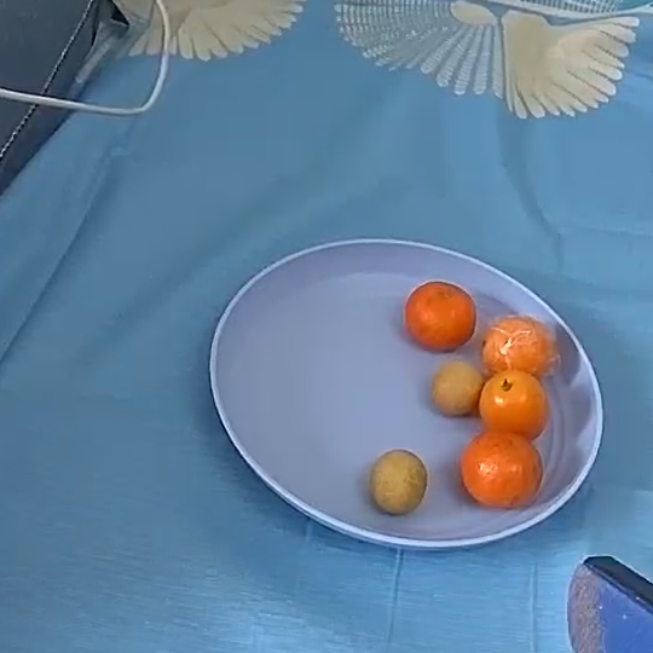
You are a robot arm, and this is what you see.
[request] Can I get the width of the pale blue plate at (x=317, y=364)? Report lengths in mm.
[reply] 198
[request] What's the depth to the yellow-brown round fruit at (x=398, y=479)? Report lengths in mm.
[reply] 403
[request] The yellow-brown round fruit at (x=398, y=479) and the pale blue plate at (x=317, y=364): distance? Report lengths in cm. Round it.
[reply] 9
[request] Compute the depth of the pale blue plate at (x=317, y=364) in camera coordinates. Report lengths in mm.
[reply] 466
